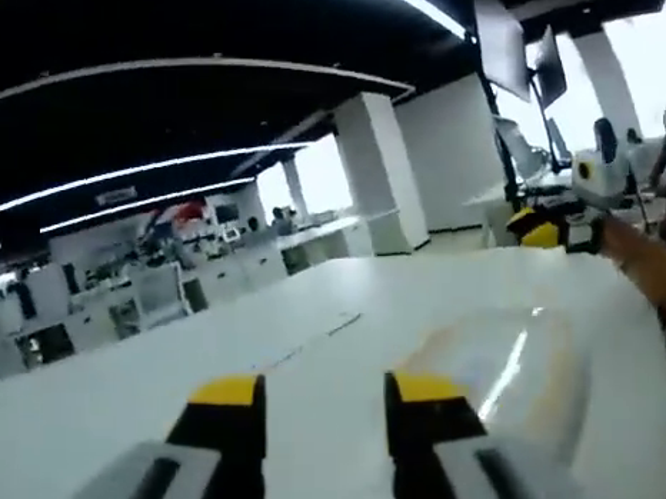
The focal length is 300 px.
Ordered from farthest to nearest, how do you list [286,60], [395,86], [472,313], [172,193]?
[172,193], [395,86], [286,60], [472,313]

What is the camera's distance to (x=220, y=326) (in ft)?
2.545

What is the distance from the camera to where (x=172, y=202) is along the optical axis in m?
5.404

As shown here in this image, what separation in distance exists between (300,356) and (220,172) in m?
5.780

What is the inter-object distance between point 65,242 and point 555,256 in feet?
21.425

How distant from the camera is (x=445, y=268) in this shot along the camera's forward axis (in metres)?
0.781

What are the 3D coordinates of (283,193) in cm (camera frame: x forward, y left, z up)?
(590.3, 98.4, 111.2)

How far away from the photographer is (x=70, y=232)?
408.4 cm

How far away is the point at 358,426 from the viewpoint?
0.948 feet

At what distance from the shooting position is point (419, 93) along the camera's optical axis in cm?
472.7

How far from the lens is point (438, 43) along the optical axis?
3362mm

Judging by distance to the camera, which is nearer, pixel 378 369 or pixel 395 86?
pixel 378 369

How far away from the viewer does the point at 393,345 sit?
18.10 inches

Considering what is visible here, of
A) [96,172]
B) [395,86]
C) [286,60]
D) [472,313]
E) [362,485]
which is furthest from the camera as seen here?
[395,86]

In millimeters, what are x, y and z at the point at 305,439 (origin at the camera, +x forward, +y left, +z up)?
(284, 28, -210)

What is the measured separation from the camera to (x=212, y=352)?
0.596m

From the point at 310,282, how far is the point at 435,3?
2992mm

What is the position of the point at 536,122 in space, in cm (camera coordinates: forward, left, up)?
(318.9, -284.4, 170.5)

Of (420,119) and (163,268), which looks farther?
(420,119)

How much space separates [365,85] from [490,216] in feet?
10.510

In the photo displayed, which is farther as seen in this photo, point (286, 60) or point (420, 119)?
point (420, 119)

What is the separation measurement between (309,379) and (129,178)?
5599 millimetres

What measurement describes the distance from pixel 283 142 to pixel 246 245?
248.4 centimetres
